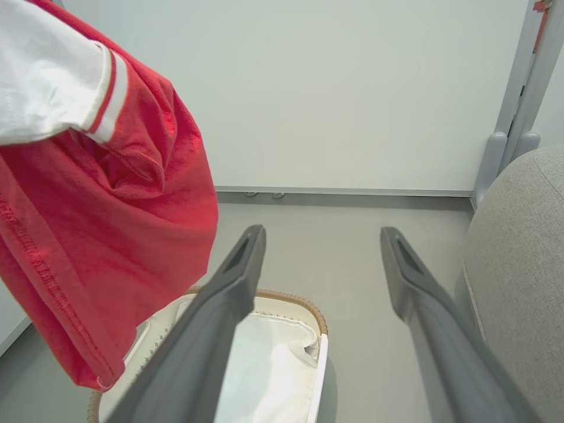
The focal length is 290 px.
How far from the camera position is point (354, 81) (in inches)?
25.27

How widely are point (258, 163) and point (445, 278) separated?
57.0cm

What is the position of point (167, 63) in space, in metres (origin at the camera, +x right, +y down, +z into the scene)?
(-0.272, -0.354, 0.741)

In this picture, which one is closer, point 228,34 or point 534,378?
point 534,378

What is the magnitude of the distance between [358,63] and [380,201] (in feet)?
1.35

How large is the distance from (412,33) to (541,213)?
0.44 m

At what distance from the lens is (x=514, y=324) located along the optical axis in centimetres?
29.0

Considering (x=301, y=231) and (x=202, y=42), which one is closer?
(x=202, y=42)

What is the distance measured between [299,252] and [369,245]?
0.19 m

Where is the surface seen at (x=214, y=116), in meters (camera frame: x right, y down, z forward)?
(-0.174, -0.249, 0.792)

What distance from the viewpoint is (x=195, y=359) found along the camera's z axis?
63 millimetres

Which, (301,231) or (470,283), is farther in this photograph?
(301,231)

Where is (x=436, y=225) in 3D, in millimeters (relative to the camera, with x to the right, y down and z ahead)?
(424, 37, 745)

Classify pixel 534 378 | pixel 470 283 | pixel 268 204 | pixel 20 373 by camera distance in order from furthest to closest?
pixel 268 204 → pixel 20 373 → pixel 470 283 → pixel 534 378

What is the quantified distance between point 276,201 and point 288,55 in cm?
45.5

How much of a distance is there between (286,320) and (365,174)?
460 mm

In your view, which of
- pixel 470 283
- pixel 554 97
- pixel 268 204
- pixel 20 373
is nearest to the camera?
pixel 470 283

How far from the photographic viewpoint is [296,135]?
2.483ft

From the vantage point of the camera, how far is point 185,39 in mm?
691

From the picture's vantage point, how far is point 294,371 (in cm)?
45.4

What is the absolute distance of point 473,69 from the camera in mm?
559

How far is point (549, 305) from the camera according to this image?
0.794 ft

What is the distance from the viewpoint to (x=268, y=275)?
0.72 m
